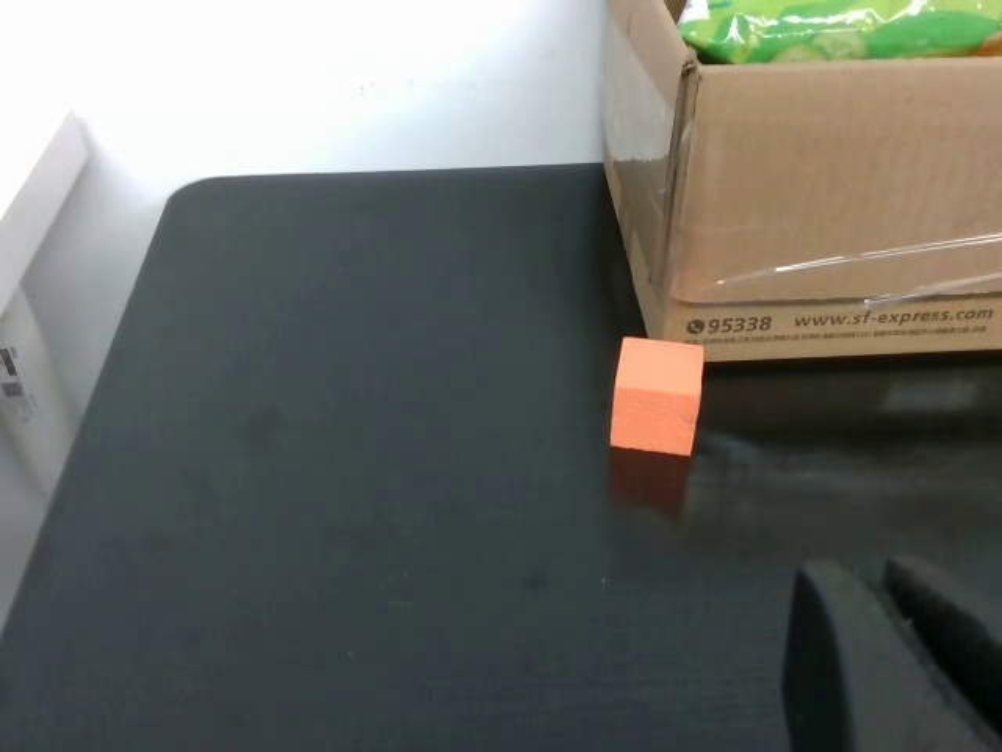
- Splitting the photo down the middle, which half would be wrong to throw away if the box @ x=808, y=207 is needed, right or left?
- right
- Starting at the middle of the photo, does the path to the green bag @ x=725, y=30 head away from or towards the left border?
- away from
